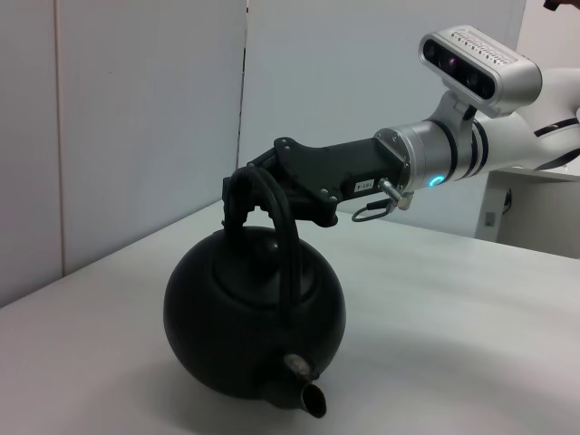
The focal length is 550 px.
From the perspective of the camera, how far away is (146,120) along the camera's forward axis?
0.668 meters

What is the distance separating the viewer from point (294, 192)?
0.401m

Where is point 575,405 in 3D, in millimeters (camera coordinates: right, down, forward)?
(236, 151, 452)

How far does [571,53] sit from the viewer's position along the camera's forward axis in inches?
76.23

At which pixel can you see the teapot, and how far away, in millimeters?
(253, 317), 339 millimeters

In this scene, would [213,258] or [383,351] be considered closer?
[213,258]

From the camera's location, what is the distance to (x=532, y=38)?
1.972 m

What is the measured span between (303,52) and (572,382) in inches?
22.84

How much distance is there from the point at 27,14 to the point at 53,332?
0.275m

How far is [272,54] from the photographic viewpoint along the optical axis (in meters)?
0.859

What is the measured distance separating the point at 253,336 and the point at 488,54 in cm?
25.4

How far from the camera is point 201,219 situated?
80.0 centimetres

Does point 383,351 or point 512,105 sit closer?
point 512,105

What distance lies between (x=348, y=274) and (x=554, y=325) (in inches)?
8.83

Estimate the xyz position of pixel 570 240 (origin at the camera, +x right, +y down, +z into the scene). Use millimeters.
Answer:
(945, 69, 1838)

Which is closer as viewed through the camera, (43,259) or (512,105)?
(512,105)

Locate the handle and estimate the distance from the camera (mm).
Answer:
(285,231), 327 mm

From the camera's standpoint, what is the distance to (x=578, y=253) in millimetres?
1842

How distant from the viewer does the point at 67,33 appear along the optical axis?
524mm
